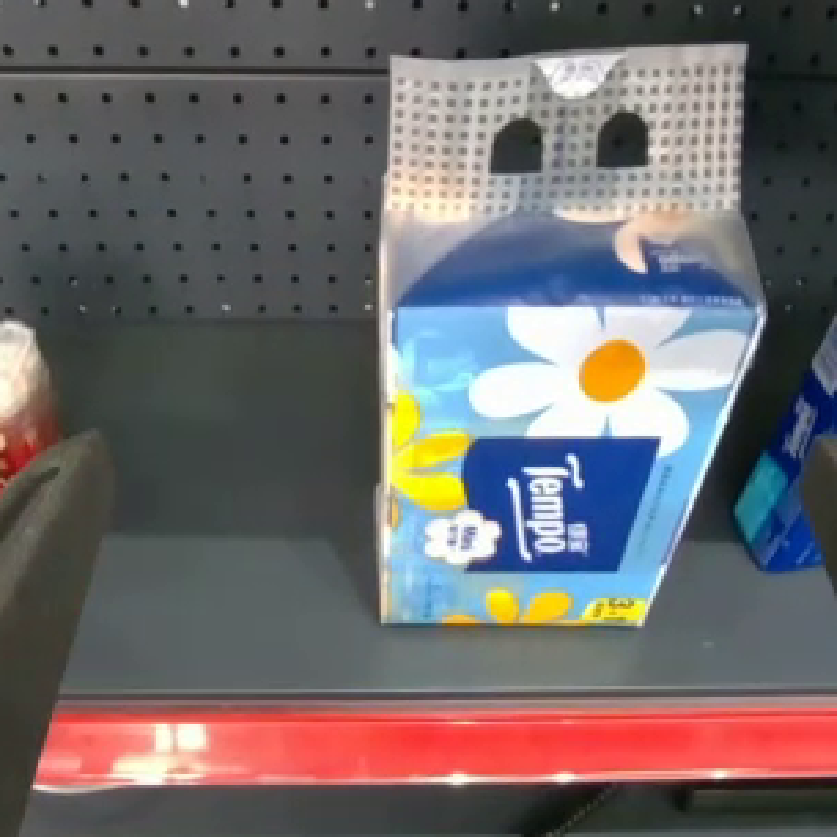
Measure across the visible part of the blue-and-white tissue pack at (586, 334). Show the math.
Actual span ≈ 13.8 cm
Endpoints: (381, 332), (754, 336)
Span in pixels = √((754 - 381)² + (336 - 332)²) = 373 px
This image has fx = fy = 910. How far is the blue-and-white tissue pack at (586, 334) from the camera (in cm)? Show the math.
Depth = focal length · actual span / span in pixels = 910 · 13.8 / 373 = 33.7 cm
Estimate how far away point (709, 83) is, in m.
0.328
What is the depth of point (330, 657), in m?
0.460
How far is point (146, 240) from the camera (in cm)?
58.3
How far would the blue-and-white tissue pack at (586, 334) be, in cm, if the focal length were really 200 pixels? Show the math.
Depth = focal length · actual span / span in pixels = 200 · 13.8 / 373 = 7.4 cm
